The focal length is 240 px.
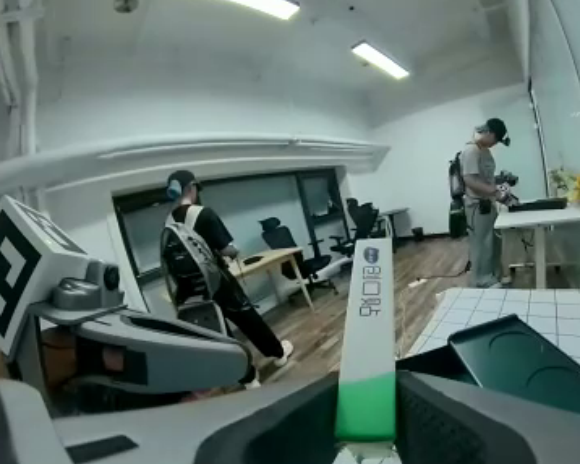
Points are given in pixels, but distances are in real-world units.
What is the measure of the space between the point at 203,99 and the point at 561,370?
345.8 cm

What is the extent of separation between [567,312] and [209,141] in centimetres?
287.2

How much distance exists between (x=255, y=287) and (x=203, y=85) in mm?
2541

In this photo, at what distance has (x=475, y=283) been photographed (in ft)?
5.971

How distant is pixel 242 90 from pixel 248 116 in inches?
14.12

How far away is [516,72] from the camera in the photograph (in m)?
2.441

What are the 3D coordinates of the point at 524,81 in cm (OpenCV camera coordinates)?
(336.8, -252.4, 237.7)

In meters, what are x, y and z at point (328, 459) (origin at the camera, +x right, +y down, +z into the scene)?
(0.009, 0.092, 0.077)

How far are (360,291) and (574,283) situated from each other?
2.354 metres

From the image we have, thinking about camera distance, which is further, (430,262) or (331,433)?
(430,262)

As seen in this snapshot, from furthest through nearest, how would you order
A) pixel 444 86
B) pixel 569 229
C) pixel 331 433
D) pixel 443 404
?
pixel 444 86, pixel 569 229, pixel 331 433, pixel 443 404

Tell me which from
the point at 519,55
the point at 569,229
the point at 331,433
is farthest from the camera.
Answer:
the point at 519,55

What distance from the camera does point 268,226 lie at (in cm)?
347.3

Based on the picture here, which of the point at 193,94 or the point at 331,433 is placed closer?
the point at 331,433

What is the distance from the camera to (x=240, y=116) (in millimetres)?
3104

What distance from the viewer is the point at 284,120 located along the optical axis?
3.489 meters

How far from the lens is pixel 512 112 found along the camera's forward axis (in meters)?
2.628

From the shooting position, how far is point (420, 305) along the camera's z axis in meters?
1.981

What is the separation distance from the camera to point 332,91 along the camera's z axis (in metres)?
4.106

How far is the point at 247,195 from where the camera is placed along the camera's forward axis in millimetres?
3565

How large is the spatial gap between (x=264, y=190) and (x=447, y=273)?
2.785m

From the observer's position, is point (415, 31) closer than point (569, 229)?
No

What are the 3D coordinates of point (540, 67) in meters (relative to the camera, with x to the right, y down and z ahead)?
(2.115, -1.650, 1.273)
